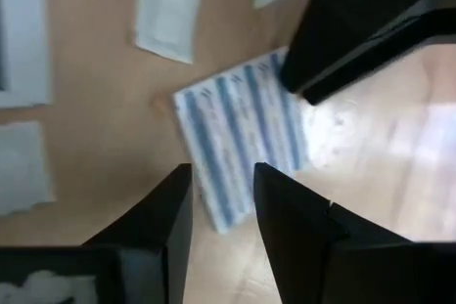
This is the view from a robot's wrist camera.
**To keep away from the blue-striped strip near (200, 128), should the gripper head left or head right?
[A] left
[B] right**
B

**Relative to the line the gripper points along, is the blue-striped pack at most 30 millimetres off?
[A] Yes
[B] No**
A

